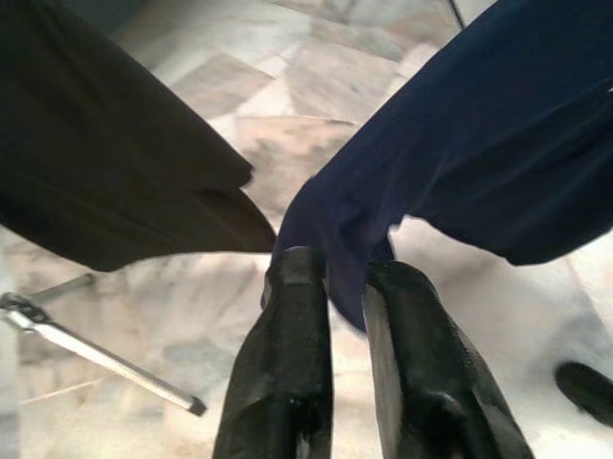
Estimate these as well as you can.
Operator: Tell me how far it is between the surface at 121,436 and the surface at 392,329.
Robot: 37.3 inches.
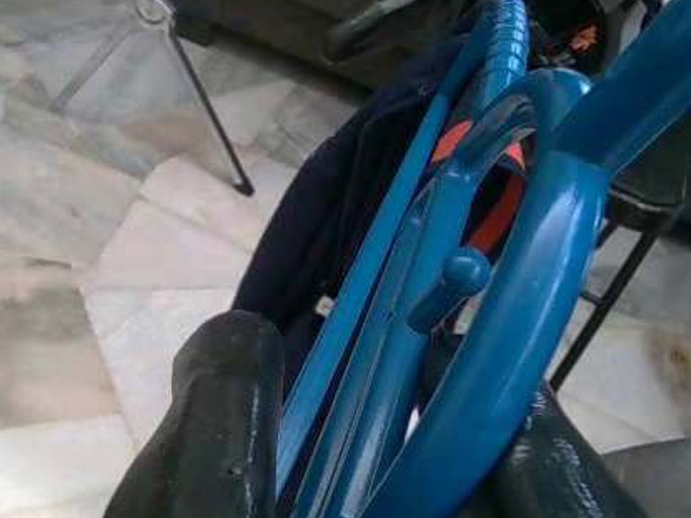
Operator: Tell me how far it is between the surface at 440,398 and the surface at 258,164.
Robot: 54.7 inches.
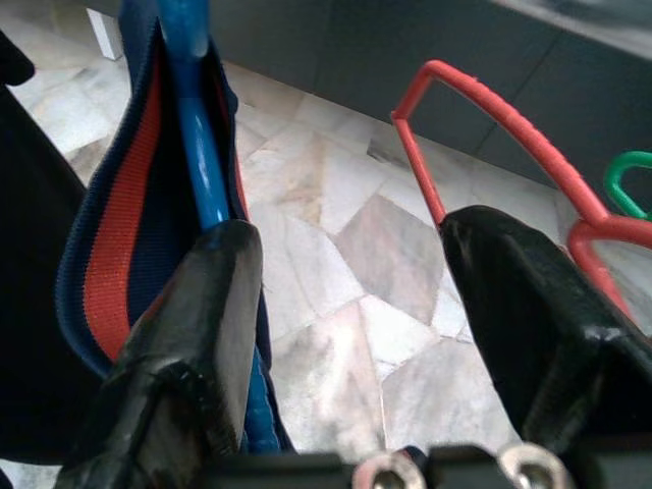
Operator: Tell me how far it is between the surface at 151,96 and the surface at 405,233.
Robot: 39.2 inches.
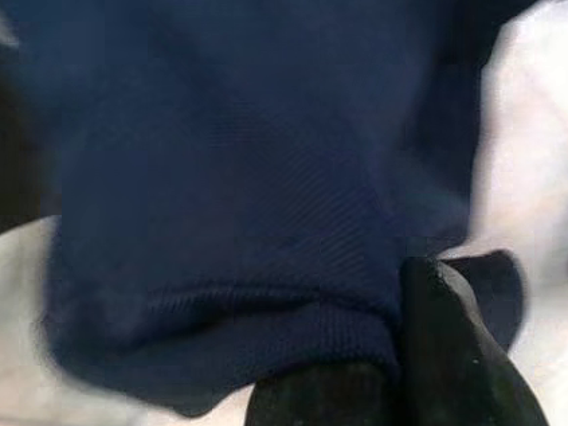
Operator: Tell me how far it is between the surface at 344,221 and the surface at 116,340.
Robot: 1.4 inches.
